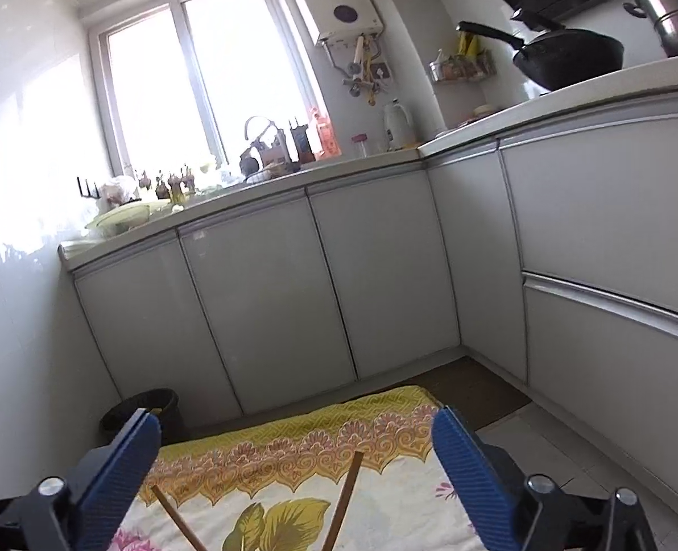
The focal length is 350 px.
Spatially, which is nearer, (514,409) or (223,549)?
(223,549)

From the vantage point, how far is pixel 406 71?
141.9cm

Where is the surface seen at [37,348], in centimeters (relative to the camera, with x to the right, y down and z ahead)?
(-74.9, 16.2, 62.2)

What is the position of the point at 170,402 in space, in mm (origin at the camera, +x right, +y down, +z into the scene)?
(-446, 335, 815)

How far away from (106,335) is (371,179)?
97.4 centimetres

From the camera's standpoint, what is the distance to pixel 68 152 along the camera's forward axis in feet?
3.360

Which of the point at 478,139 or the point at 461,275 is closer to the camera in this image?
the point at 478,139

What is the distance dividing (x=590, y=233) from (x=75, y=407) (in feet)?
4.153

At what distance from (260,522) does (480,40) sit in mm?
1745

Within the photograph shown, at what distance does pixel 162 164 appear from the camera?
4.886 feet

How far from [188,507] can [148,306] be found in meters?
0.719

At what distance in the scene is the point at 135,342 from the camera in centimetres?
95.7

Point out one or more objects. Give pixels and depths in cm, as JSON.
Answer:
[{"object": "flowered cloth", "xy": [389, 537], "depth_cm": 30.3}]

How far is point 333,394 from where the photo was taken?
113.0cm

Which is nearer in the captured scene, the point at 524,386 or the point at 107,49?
the point at 524,386

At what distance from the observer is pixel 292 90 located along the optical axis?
1604 millimetres

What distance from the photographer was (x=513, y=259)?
2.636ft

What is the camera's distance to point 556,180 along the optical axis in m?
0.580
